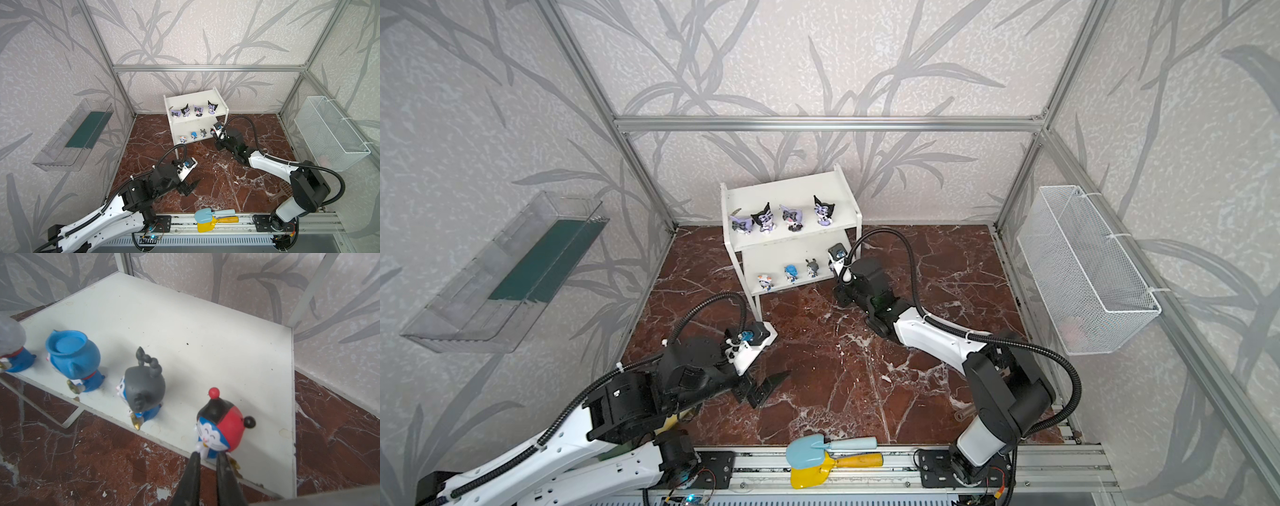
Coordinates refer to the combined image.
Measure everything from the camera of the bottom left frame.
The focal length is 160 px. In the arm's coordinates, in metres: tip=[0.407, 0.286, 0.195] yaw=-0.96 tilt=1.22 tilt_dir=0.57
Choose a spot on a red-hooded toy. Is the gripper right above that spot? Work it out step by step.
Red-hooded toy: pixel (225, 428)
Spot straight below the gripper: (204, 459)
Gap right in the picture ≈ 0.009 m
Gap up in the picture ≈ 0.010 m
Picture right, in the arm's axes = (cos(yaw), sin(yaw)) = (cos(-0.96), sin(-0.96)) = (0.574, -0.819)
Picture up, in the arm's axes = (-sin(yaw), cos(yaw)) = (0.819, 0.574)
Move = gap right × picture right + gap up × picture up = 0.009 × (0.574, -0.819) + 0.010 × (0.819, 0.574) = (0.013, -0.002) m
Goal = tip + move = (0.407, 0.286) + (0.013, -0.002) = (0.420, 0.284) m
Distance to move = √(0.013² + (-0.002)²) = 0.013 m
Lined up (within 0.02 m)? 0.013 < 0.02, so yes
